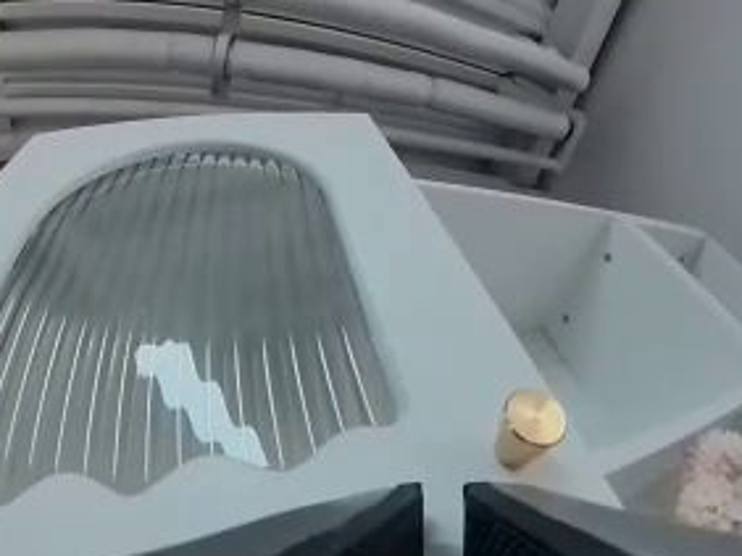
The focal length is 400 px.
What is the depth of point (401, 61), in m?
1.187
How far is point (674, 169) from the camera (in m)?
1.062
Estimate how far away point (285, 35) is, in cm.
99.8
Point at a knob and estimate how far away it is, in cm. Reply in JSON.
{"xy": [530, 425], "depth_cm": 11.9}
